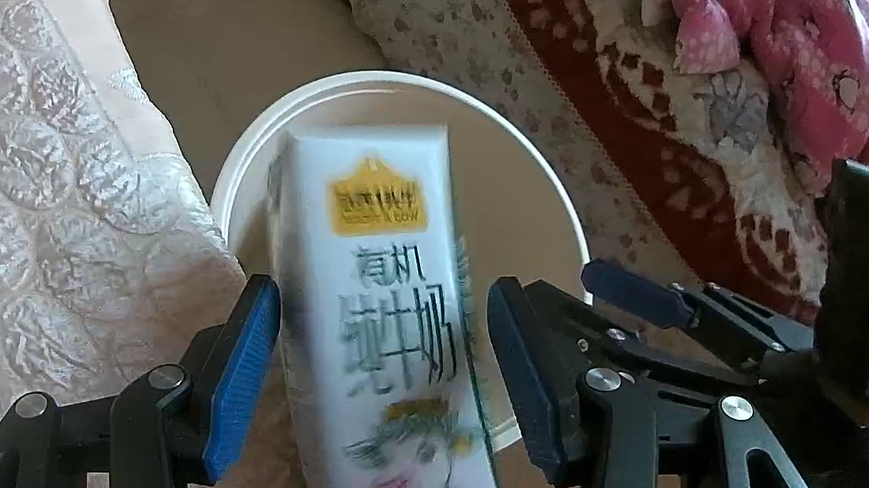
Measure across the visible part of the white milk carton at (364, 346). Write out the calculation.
Physical span ≈ 4.5 cm
Edges: (283, 359), (467, 331)
Span in the image = √((467 - 283)² + (359 - 331)²) = 186 px
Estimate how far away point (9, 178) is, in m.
0.133
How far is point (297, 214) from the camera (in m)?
0.111
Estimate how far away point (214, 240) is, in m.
0.159
